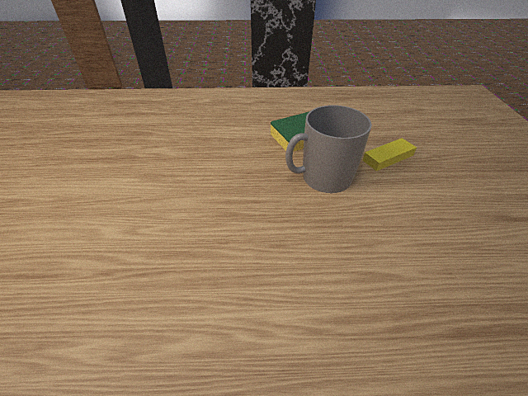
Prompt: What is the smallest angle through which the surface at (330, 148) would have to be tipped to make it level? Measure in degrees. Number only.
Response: 89

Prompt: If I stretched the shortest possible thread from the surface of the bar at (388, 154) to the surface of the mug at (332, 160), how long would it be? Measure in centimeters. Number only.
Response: 3.8

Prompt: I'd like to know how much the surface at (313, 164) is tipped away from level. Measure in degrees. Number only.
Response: 87

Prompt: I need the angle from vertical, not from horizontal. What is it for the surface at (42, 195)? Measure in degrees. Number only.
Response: 90

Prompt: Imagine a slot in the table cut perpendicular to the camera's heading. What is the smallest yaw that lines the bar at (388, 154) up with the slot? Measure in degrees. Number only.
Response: 30

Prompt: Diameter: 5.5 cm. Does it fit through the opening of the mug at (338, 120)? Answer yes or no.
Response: Yes.

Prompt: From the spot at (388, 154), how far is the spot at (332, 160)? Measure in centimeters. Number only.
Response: 14.5

